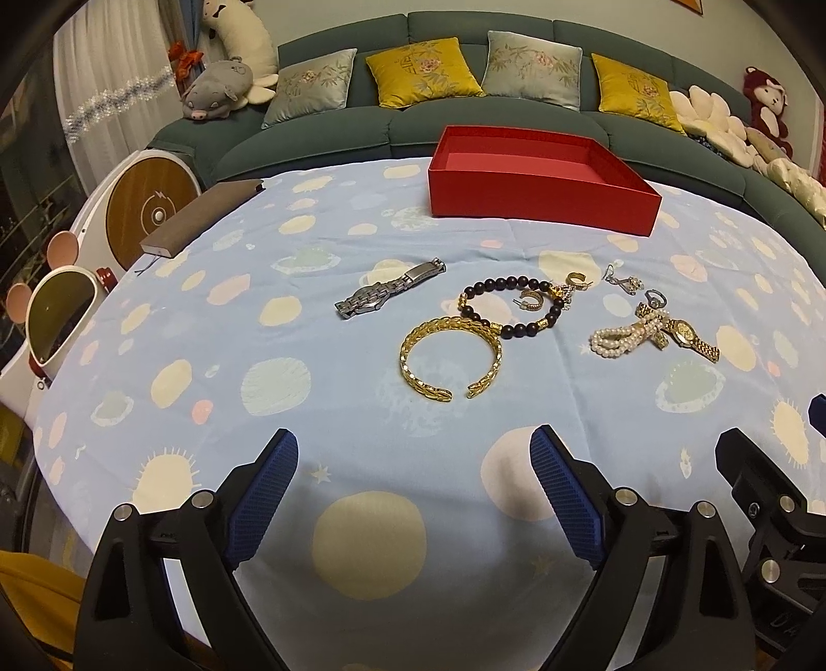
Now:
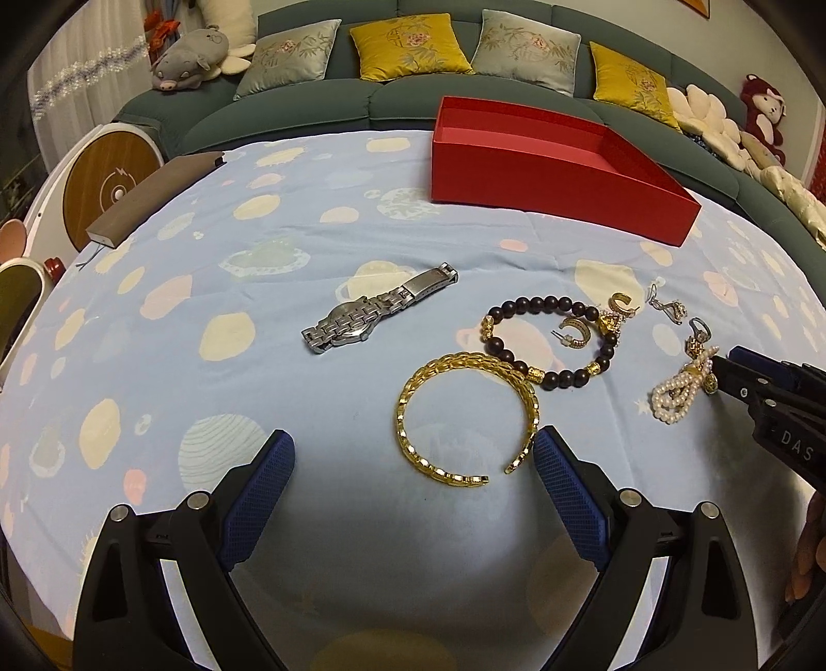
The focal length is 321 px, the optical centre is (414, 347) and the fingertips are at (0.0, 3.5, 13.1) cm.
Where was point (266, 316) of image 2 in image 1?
[309, 297]
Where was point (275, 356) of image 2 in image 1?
[315, 322]
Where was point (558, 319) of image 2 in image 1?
[518, 292]
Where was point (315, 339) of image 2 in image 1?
[344, 308]
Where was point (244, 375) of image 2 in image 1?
[292, 334]
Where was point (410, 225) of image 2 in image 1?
[414, 234]
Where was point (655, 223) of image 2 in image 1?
[623, 218]
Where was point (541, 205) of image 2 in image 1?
[520, 213]
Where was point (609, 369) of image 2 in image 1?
[557, 323]
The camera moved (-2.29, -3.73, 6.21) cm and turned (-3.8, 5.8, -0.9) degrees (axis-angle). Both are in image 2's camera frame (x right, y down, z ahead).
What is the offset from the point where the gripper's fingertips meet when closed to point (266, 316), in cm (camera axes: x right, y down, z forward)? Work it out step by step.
Match in image 1: (309, 297)
Lens distortion: small
Without the rotation = (309, 297) rotated by (3.8, -5.8, 0.9) degrees = (271, 270)
Shift in y = 270 - 316 = -46 px
Pixels from centre = 270 - 347 = -77 px
Depth = (focal length × move down - pixels from centre × move ahead) / shift = (321 × (-3.73) - (-77) × 6.21) / (-46) = (-1197.33 - (-478.17)) / (-46) = -719.16 / (-46) = 15.6 cm
Right of the camera ≈ -7.8 cm
Down from the camera ≈ -1.6 cm
From the fingertips = (right, down, depth) - fingertips = (-7.8, -1.6, 15.6) - (0.0, 3.5, 13.1) = (-7.8, -5.1, 2.5) cm
If I closed now, would that point be between the fingertips? no
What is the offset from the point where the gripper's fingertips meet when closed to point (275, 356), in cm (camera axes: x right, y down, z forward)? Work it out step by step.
Match in image 1: (315, 322)
Lens distortion: small
Without the rotation = (315, 322) rotated by (3.8, -5.8, 0.9) degrees = (278, 297)
Shift in y = 297 - 356 = -59 px
Pixels from centre = 297 - 347 = -50 px
Depth = (focal length × move down - pixels from centre × move ahead) / shift = (321 × (-3.73) - (-50) × 6.21) / (-59) = (-1197.33 - (-310.5)) / (-59) = -886.83 / (-59) = 15.0 cm
Right of the camera ≈ -7.0 cm
Down from the camera ≈ 0.5 cm
From the fingertips = (right, down, depth) - fingertips = (-7.0, 0.5, 15.0) - (0.0, 3.5, 13.1) = (-7.0, -3.0, 1.9) cm
If I closed now, would that point be between the fingertips? no
